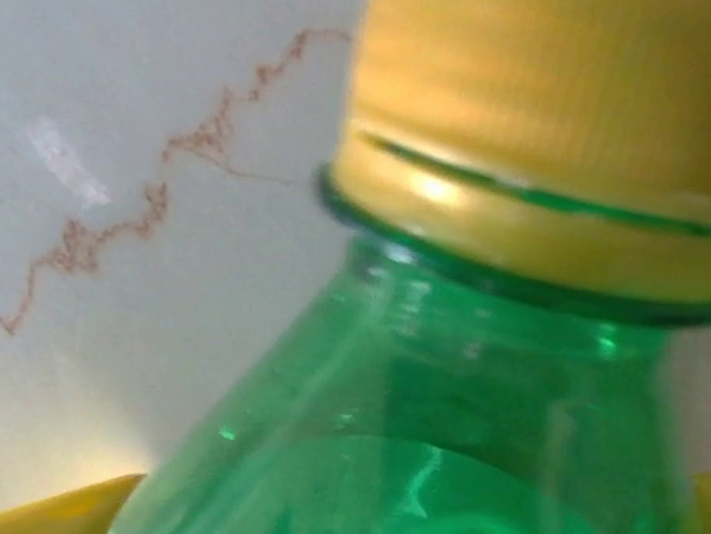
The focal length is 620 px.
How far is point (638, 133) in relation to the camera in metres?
0.065

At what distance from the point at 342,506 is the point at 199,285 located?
3.4 cm

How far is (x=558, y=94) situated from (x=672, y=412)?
2.04 inches

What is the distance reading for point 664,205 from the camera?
0.068m

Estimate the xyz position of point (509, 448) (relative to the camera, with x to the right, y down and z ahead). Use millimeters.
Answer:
(19, 23, 75)

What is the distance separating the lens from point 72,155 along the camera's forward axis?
0.076m

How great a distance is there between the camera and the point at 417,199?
7.2 cm

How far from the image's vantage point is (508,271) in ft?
0.234

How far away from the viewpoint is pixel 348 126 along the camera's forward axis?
0.246 ft

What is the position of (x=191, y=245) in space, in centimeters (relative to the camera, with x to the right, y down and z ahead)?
(-2.1, -0.3, 8.0)

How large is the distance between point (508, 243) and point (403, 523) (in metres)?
0.034

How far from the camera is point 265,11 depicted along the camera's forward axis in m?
0.070

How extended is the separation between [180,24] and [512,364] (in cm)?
5.6

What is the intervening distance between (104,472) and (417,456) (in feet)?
0.164

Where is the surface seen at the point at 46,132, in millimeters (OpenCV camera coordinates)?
(-36, -16, 75)

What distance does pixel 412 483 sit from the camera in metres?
0.071

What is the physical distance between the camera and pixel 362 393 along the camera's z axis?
0.077 m
